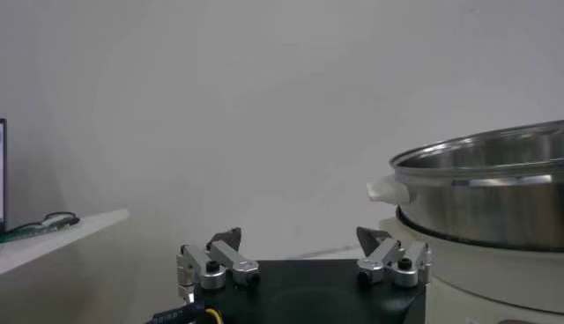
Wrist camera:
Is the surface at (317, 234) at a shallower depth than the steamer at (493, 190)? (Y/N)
N.
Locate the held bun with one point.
Not in the image.
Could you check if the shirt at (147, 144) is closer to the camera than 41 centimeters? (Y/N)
No shirt in this image.
